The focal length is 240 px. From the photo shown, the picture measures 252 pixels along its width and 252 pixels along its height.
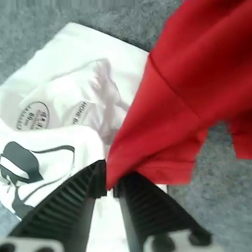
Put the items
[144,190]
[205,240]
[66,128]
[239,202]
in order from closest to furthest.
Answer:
[205,240], [144,190], [66,128], [239,202]

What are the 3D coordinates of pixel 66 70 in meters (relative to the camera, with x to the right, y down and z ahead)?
(-0.050, -0.047, 0.199)

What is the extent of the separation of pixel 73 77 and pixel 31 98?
1.47 inches

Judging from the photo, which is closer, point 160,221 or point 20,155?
point 160,221

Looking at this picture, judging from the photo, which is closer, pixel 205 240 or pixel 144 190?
pixel 205 240

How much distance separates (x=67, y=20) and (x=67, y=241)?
190 millimetres

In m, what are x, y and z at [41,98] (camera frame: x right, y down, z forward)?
(-0.067, -0.022, 0.188)

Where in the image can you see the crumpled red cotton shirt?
[216, 69]

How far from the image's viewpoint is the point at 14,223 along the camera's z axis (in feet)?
0.836

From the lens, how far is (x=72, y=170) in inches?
6.66

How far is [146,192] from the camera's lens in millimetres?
105

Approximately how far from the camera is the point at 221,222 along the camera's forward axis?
184 mm

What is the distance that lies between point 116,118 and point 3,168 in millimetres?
107

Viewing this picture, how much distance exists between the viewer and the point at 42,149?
0.560 ft

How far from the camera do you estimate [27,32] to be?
22.5cm

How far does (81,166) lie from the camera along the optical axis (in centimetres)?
16.7

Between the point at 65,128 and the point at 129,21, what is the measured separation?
0.102 m

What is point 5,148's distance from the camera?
195mm
